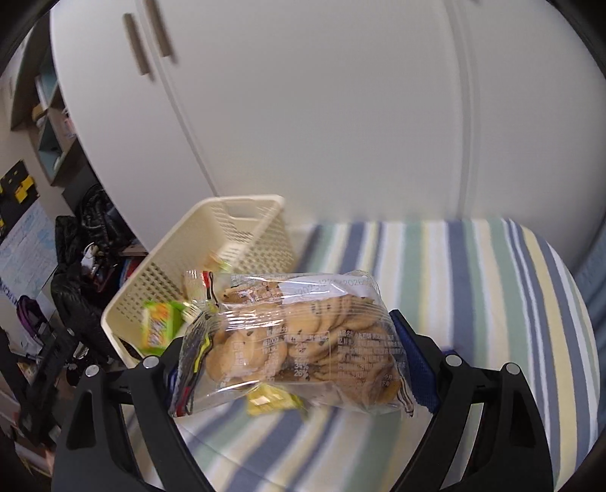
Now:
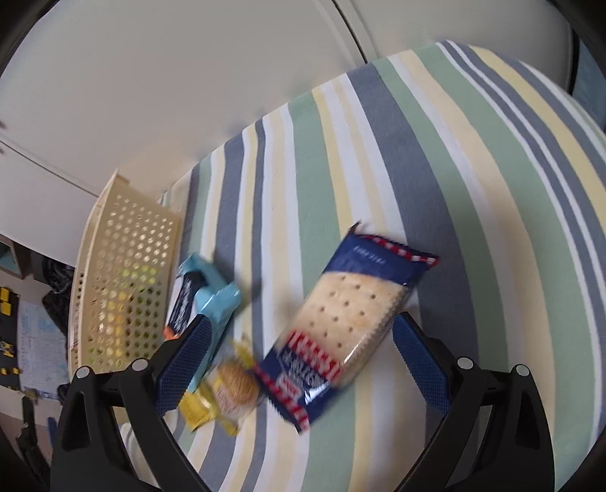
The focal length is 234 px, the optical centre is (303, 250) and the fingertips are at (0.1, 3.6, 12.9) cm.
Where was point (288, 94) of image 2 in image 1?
[404, 216]
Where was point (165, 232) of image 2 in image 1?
[286, 262]
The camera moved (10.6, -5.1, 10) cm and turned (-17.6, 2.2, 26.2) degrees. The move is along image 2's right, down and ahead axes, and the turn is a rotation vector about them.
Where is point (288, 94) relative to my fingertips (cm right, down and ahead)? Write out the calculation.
In image 1: (404, 216)
Lens distortion: too large to triangulate
Depth by eye ≈ 21.4 cm
Right of the camera ≈ -1.6 cm
Down from the camera ≈ -17.0 cm
From the fingertips = (right, down, depth) − fingertips = (-1.6, -17.0, 21.4) − (0.1, 3.6, 12.9) = (-1.7, -20.6, 8.5) cm
Would closing now pinch that exact spot? no
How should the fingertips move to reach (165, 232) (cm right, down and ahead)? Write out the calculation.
In image 1: (286, 262)
Lens distortion: too large to triangulate
Depth by eye ≈ 22.8 cm
Right of the camera ≈ -15.3 cm
Down from the camera ≈ -2.1 cm
From the fingertips = (right, down, depth) − fingertips = (-15.3, -2.1, 22.8) − (0.1, 3.6, 12.9) = (-15.4, -5.7, 9.9) cm
Would closing now pinch that exact spot? no
